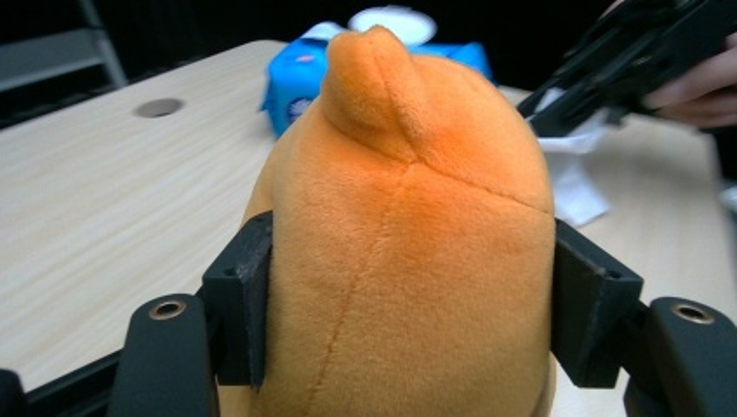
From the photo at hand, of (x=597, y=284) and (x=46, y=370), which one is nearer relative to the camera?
(x=597, y=284)

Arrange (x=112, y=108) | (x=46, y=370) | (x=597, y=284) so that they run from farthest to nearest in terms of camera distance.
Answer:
(x=112, y=108) → (x=46, y=370) → (x=597, y=284)

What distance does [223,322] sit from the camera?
0.222ft

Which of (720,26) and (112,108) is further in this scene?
(112,108)

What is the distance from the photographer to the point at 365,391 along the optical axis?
6.6cm

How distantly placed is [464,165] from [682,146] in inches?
15.78

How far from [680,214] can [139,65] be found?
1.906 metres

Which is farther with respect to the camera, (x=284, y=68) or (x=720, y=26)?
(x=284, y=68)

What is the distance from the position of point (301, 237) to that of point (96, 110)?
0.453 metres

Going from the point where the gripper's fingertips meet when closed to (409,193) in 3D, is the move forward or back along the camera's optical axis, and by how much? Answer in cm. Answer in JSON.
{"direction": "back", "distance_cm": 4.7}

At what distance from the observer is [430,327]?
6.6 cm

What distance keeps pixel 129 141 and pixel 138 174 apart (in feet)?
0.208

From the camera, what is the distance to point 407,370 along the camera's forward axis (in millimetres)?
65

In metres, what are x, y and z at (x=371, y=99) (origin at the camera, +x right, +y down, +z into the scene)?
(0.000, -0.019, 0.067)

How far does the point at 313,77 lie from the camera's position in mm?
314

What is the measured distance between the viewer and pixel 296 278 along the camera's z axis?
7.0 cm

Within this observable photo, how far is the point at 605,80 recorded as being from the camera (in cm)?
22.5

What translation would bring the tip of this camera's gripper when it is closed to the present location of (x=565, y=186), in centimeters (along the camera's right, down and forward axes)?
(13.9, -2.4, 17.0)

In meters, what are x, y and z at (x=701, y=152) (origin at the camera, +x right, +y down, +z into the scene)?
(0.307, -0.052, 0.345)

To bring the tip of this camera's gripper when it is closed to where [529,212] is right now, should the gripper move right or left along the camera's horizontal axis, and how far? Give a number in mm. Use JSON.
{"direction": "right", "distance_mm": 20}

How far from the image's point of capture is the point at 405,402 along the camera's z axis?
6.5 cm

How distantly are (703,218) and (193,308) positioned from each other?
1.135 ft

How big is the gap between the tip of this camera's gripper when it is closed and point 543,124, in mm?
169

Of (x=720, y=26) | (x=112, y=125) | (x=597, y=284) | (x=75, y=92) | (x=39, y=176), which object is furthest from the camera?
(x=75, y=92)

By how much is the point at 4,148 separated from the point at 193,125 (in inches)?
6.45

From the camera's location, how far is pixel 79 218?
27.1cm

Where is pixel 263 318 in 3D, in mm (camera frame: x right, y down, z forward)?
(-20, 21, 73)
